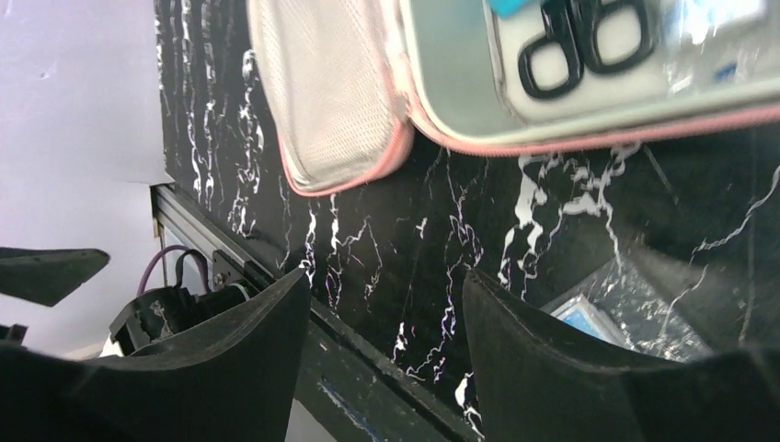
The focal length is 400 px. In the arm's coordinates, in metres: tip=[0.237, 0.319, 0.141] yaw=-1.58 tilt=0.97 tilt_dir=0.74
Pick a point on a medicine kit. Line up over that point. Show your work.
Medicine kit: pixel (515, 77)
Spot straight below the gripper: (525, 219)
Offset right in the picture ≈ -0.005 m
Offset up in the picture ≈ 0.080 m
Picture right, in the arm's axes = (cos(yaw), sin(yaw)) = (cos(-1.58), sin(-1.58)) = (-0.009, -1.000)
Picture up, in the arm's axes = (-sin(yaw), cos(yaw)) = (1.000, -0.009)
Move = offset right × picture right + offset up × picture up = -0.005 × (-0.009, -1.000) + 0.080 × (1.000, -0.009) = (0.080, 0.004) m
Goal = tip + move = (0.237, 0.319) + (0.080, 0.004) = (0.317, 0.323) m
Length of the move = √(0.080² + 0.004²) = 0.080 m
Lined up before the move (within 0.02 m)? 0.080 ≥ 0.02, so no
